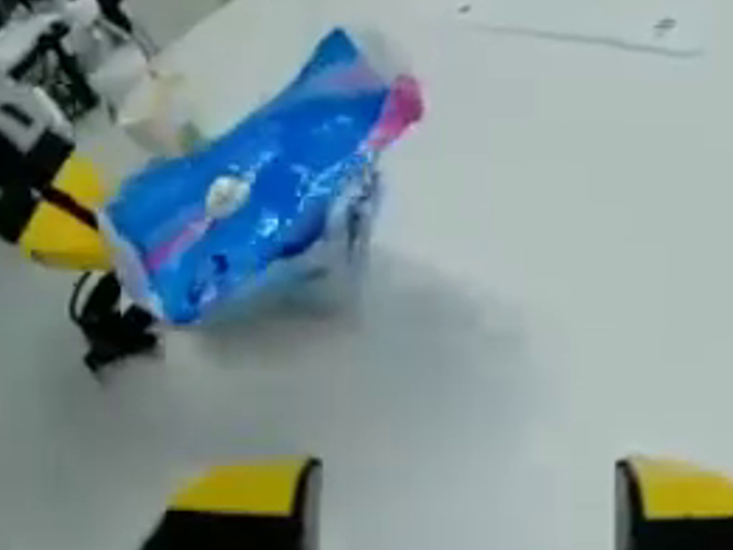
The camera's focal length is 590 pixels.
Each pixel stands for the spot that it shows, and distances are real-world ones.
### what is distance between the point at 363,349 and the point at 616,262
0.133 metres or so.

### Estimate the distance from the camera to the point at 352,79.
Around 0.232 metres.

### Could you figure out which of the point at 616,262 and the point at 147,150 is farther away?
The point at 147,150 is the farther one.

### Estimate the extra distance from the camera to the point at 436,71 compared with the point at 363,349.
The point at 436,71 is farther by 0.153 metres.

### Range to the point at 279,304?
The camera is 0.346 metres from the point at 279,304.

